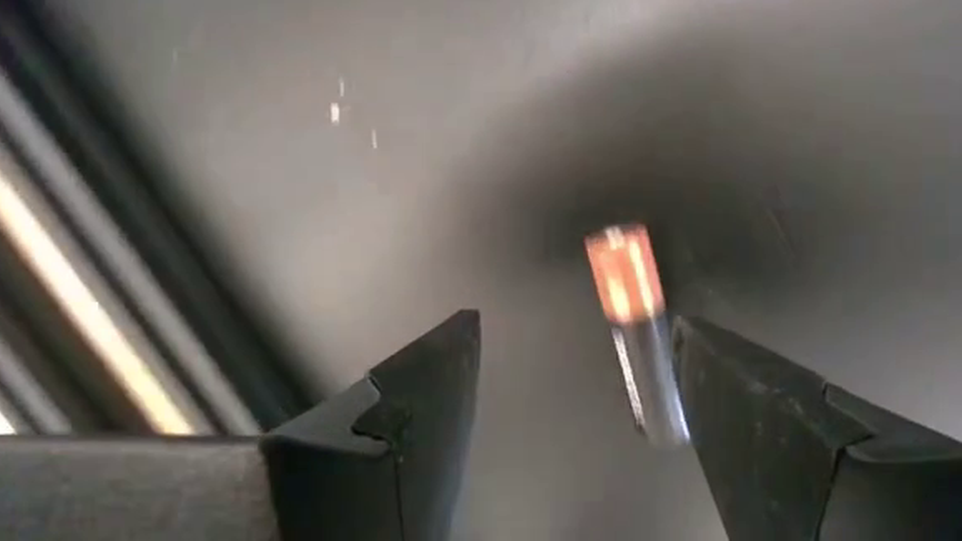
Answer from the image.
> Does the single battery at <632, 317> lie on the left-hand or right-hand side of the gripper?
My answer: right.
